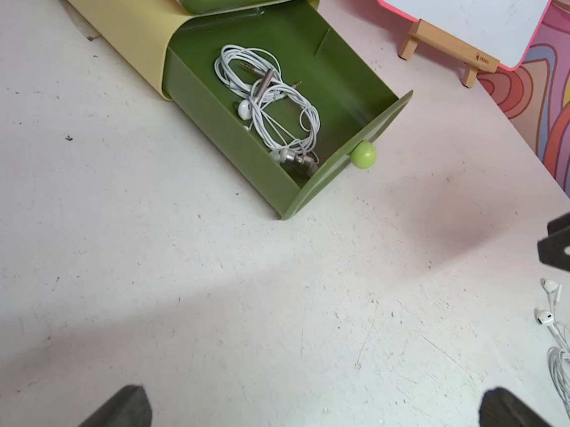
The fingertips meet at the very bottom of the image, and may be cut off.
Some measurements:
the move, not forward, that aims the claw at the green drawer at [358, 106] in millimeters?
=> Right: 42 mm and up: 23 mm
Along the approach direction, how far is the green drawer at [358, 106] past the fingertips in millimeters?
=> Roughly 340 mm
